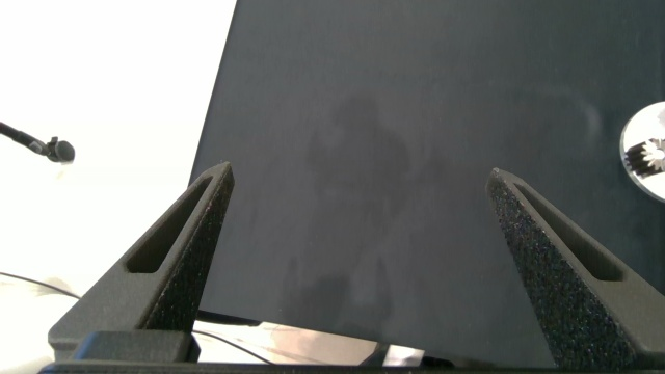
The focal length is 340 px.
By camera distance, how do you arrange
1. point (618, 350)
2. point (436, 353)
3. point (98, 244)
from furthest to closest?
point (98, 244) > point (436, 353) > point (618, 350)

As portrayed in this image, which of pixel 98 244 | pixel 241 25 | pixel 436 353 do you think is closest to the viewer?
pixel 436 353

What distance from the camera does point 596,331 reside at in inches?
2.79

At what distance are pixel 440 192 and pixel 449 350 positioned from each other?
0.614ft

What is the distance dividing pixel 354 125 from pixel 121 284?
0.398 m

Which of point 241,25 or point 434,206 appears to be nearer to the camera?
point 434,206

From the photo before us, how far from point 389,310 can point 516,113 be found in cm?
30.3

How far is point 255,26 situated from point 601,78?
47.9 centimetres

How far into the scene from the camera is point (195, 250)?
3.48 inches

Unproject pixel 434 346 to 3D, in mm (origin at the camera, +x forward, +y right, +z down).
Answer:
(392, 120, 187)

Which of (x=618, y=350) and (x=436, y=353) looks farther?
(x=436, y=353)

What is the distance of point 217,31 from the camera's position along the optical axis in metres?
0.484

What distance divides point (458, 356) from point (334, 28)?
455 millimetres

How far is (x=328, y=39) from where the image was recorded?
47.4 cm

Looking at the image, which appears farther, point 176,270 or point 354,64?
point 354,64

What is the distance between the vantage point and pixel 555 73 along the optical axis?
1.477 feet

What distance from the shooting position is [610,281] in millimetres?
79

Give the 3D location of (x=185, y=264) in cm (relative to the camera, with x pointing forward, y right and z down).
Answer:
(8.2, -3.6, 1.9)

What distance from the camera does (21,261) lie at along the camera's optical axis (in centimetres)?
43.8

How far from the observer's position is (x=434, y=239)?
0.416 metres

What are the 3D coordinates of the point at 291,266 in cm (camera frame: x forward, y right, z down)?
(41.7, -5.0, 9.9)

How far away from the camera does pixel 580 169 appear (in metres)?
0.423

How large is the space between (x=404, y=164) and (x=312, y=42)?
21.7cm
